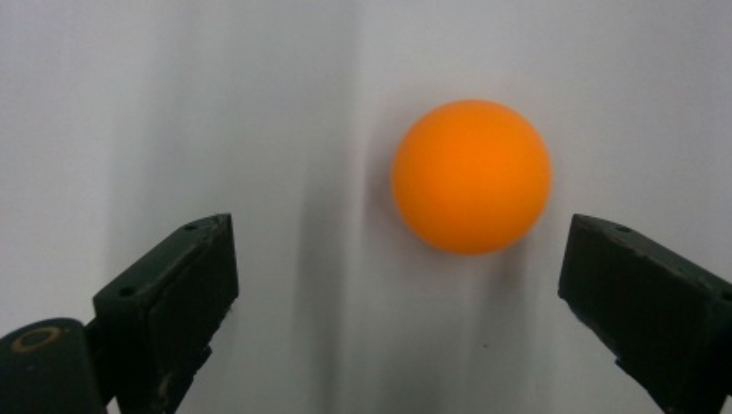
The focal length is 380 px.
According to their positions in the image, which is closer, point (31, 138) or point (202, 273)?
point (202, 273)

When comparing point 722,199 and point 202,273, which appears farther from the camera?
point 722,199

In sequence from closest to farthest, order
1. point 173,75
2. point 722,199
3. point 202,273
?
point 202,273 < point 722,199 < point 173,75

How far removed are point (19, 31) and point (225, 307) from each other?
0.146 metres

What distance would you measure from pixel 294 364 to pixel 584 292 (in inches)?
3.72

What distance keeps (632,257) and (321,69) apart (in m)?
0.106

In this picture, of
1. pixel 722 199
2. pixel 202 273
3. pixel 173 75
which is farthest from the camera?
pixel 173 75

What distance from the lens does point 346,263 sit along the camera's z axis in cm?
12.8

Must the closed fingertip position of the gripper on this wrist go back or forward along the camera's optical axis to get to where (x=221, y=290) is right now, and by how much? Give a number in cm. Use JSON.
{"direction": "back", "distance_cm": 2.7}

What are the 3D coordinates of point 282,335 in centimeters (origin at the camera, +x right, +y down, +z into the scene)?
(-2.9, 4.5, 13.1)

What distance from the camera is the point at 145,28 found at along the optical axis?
138 mm

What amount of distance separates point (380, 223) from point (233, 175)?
2.17 inches

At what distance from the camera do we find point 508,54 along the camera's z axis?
122 millimetres

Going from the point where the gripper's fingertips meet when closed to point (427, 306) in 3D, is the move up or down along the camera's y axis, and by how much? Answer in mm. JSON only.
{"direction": "down", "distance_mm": 26}

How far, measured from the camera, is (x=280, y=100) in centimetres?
13.2

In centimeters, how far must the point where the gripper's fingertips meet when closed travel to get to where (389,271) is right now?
1.9

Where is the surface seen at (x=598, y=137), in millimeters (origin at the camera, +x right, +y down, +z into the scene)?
(74, -22, 119)

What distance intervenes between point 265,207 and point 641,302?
109 mm

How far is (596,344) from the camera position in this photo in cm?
11.9

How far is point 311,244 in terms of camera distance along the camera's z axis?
13.0 centimetres

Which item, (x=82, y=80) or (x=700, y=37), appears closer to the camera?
(x=700, y=37)

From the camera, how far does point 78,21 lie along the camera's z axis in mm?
141

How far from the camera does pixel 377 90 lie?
0.128 m

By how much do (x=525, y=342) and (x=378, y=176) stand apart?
0.237 feet

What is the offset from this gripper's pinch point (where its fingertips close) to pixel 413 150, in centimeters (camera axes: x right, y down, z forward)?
(0.3, -2.2, -1.4)

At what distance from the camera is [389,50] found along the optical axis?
0.127m

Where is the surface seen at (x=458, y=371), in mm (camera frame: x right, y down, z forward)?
(31, 54, 124)
